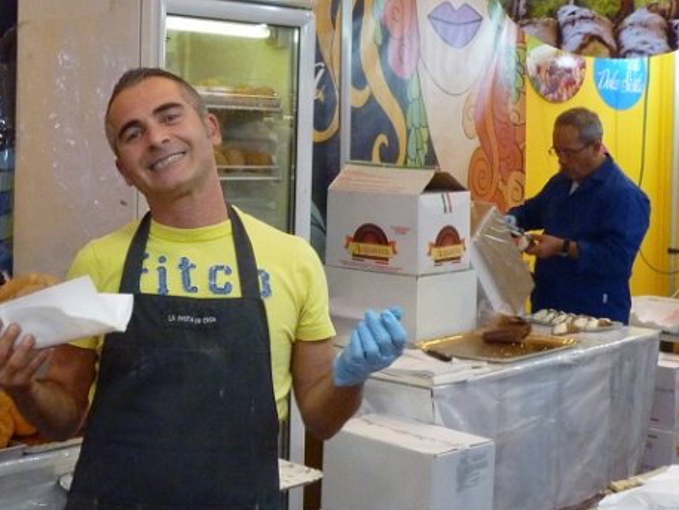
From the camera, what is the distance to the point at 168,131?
7.88 ft

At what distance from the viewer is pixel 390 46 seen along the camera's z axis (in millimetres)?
6817

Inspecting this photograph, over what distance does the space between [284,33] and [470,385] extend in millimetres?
1674

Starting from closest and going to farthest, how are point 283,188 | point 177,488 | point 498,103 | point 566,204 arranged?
point 177,488
point 283,188
point 566,204
point 498,103

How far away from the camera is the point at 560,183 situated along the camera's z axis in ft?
21.1

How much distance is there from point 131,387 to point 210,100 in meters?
2.23

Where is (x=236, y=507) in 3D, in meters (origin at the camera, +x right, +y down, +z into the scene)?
(-0.23, 0.55, 2.52)

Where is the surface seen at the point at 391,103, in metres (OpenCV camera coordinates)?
(0.31, -0.92, 6.87)

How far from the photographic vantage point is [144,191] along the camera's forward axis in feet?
8.27

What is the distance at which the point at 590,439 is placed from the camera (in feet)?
18.9

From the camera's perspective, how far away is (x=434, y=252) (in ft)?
17.2

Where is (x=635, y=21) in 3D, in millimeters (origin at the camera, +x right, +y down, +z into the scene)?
(1189, -951, 4692)

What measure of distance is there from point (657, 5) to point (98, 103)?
2271 mm

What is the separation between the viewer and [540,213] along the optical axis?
6675 millimetres

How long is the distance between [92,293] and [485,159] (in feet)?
19.3

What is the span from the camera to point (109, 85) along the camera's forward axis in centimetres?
412

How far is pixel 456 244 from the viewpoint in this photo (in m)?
5.39

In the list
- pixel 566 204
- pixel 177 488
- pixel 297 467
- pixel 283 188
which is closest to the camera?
pixel 177 488

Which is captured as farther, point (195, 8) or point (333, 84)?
point (333, 84)

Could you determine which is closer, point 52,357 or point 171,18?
point 52,357

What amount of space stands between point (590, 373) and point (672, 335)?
1.98 meters

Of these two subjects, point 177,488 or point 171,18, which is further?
point 171,18

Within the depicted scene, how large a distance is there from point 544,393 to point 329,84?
211 cm
